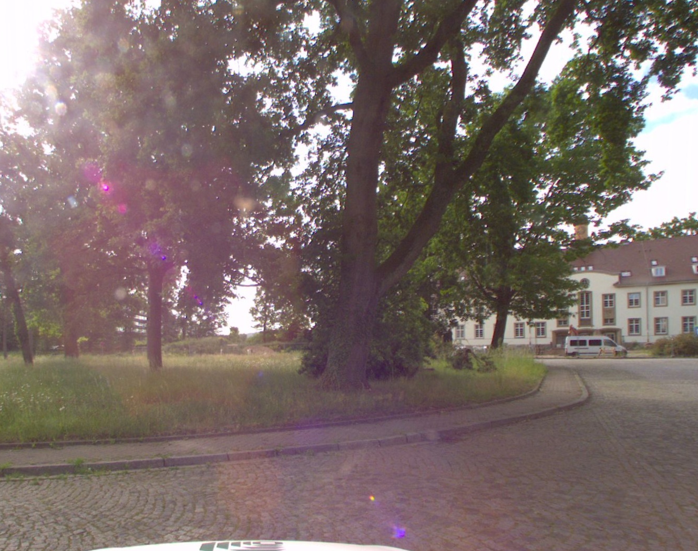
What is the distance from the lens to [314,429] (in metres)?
9.35

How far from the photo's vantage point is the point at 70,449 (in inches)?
284

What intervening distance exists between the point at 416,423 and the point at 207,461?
4.35m

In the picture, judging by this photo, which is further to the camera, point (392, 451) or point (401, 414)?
point (401, 414)

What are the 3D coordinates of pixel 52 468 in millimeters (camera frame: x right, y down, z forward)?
(-4048, 2575, 6032)

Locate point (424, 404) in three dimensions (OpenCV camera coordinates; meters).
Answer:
(1.63, 2.97, 12.21)

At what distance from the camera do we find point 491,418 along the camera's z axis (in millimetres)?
11144

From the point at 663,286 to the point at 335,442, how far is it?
3427 inches

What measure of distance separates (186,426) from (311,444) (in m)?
2.30

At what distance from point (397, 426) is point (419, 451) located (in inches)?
78.9

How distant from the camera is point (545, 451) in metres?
8.07

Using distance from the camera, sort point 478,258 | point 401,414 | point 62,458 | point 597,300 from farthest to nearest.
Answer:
point 597,300 → point 478,258 → point 401,414 → point 62,458

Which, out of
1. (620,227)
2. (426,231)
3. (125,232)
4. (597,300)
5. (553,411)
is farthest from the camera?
(597,300)

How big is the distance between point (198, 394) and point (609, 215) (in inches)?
1359

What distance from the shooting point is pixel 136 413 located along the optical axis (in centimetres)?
896

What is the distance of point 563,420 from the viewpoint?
450 inches

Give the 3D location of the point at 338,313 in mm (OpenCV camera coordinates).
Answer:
(-406, 1071, 14526)

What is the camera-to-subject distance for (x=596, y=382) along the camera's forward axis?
75.2ft

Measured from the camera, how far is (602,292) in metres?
86.4

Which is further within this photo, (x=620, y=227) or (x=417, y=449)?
(x=620, y=227)

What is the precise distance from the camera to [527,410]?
12.6 meters

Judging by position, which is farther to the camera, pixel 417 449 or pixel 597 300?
pixel 597 300

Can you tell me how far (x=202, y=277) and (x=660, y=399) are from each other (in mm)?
12918
